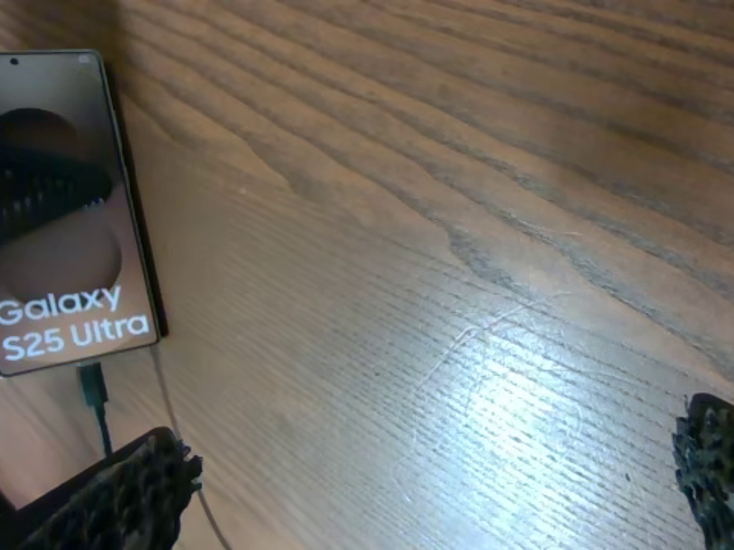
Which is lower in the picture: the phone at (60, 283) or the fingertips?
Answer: the fingertips
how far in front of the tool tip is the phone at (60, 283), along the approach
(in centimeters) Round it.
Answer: 16 cm
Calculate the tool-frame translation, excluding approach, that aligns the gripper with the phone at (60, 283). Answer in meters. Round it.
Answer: left: 0.19 m and down: 0.04 m
